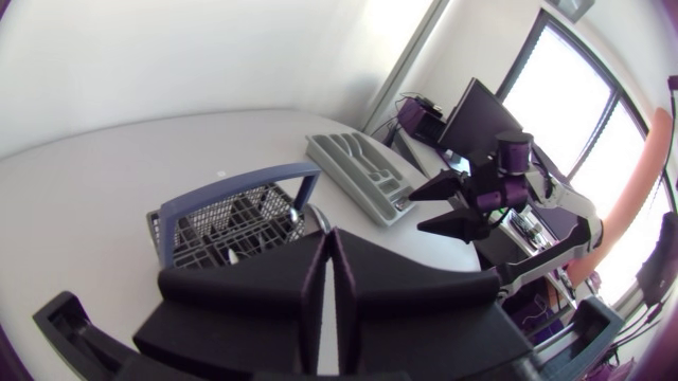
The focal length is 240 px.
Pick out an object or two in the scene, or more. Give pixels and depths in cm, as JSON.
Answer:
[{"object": "basket", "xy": [229, 216], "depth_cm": 30.8}, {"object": "tray", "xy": [355, 168], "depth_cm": 72.2}]

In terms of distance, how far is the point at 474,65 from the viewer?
5.893ft

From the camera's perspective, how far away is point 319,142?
76.5cm

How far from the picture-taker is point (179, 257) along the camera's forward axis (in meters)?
0.218

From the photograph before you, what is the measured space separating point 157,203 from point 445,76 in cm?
238.6

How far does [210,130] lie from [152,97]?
20.4 cm

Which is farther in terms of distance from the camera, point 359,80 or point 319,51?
point 359,80

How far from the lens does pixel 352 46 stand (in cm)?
99.0

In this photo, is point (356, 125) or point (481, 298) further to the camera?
point (356, 125)

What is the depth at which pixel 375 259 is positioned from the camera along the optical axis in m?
0.062

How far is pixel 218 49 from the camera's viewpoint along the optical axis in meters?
0.569

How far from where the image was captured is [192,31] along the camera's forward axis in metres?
0.468

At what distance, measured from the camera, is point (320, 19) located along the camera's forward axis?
0.752 m

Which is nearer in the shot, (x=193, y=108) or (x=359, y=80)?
(x=193, y=108)

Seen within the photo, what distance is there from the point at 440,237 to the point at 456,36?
2077mm

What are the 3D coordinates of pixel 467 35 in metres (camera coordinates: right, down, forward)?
(1.328, -1.315, 1.743)

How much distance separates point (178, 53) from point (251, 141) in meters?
0.336

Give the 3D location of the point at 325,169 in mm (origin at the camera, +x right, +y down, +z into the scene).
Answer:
(-9, -8, 704)
